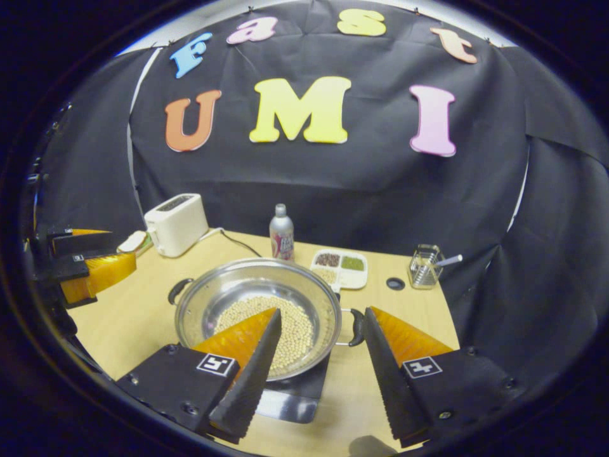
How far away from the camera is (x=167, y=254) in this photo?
21.84 inches

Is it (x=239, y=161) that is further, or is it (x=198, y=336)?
(x=239, y=161)

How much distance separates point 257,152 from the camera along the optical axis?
2.178ft

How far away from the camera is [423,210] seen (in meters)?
0.631

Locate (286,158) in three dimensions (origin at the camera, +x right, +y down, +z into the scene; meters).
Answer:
(-0.065, -0.271, 0.659)

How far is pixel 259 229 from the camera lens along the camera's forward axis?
0.817 metres

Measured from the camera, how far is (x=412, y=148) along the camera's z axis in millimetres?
543

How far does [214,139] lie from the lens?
662 mm

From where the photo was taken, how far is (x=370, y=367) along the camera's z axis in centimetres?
28.2

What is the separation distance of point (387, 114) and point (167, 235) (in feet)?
2.669

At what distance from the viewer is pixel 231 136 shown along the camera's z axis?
0.649 metres

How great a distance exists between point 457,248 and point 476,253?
12.4 cm

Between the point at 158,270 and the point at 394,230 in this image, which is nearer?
the point at 158,270

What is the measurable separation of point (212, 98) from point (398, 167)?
764 millimetres

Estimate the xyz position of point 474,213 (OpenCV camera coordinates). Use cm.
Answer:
(64.1, -7.1, 57.1)

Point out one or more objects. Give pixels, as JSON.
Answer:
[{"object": "flat black induction cooktop", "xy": [296, 393]}]

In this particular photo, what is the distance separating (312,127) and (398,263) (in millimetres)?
567

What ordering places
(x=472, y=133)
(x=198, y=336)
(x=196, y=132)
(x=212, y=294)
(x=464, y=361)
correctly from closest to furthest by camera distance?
(x=464, y=361) < (x=198, y=336) < (x=212, y=294) < (x=472, y=133) < (x=196, y=132)
